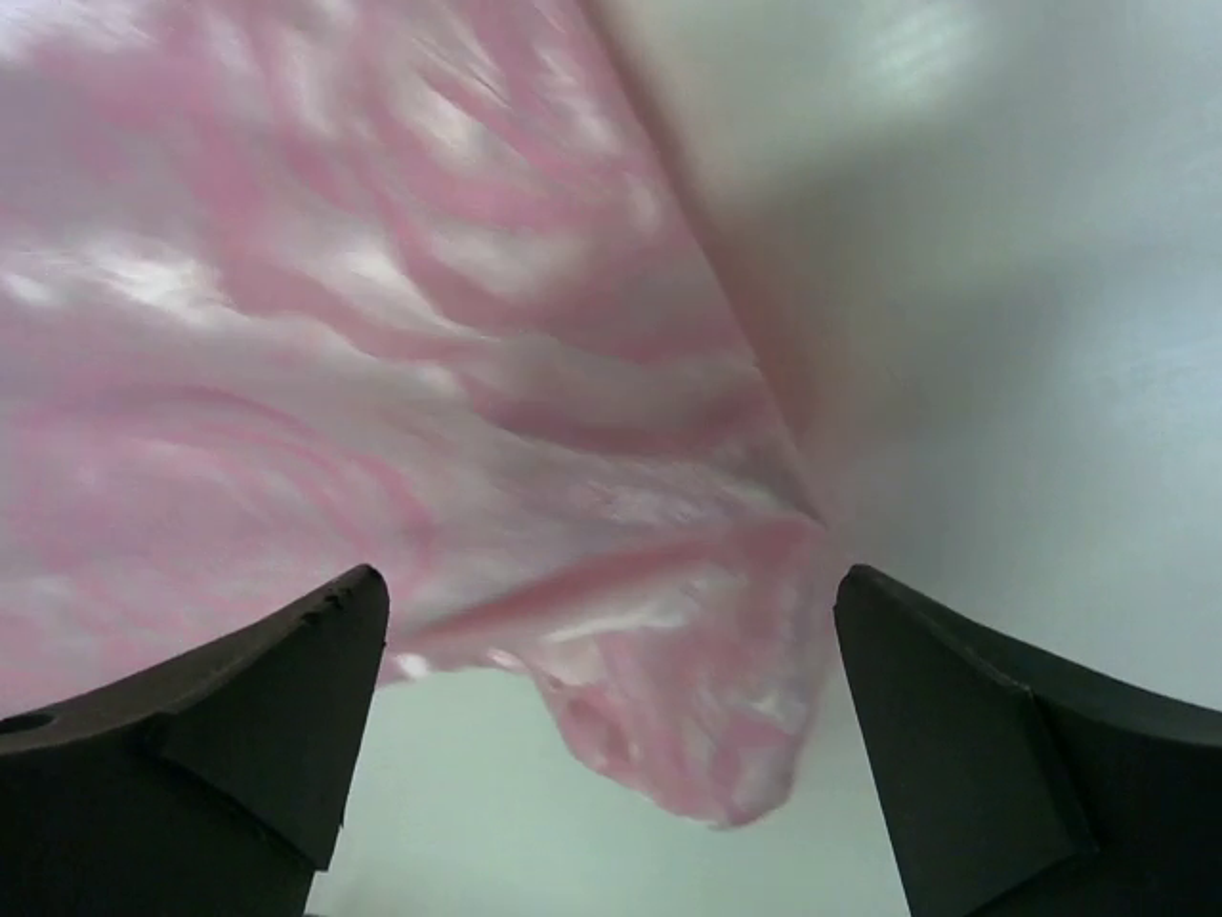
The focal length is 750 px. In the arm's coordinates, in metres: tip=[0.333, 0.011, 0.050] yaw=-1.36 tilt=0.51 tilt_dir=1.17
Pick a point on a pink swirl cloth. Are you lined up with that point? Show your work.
Pink swirl cloth: pixel (358, 285)
Spot straight below the gripper: (691, 465)
Gap right in the picture ≈ -0.087 m
Gap up in the picture ≈ 0.037 m
Picture right, in the arm's axes = (cos(yaw), sin(yaw)) = (cos(-1.36), sin(-1.36)) = (0.209, -0.978)
Picture up, in the arm's axes = (-sin(yaw), cos(yaw)) = (0.978, 0.209)
Move = gap right × picture right + gap up × picture up = -0.087 × (0.209, -0.978) + 0.037 × (0.978, 0.209) = (0.018, 0.093) m
Goal = tip + move = (0.333, 0.011) + (0.018, 0.093) = (0.351, 0.104) m
Length of the move = √(0.018² + 0.093²) = 0.095 m
Lined up (within 0.02 m)? 0.095 ≥ 0.02, so no
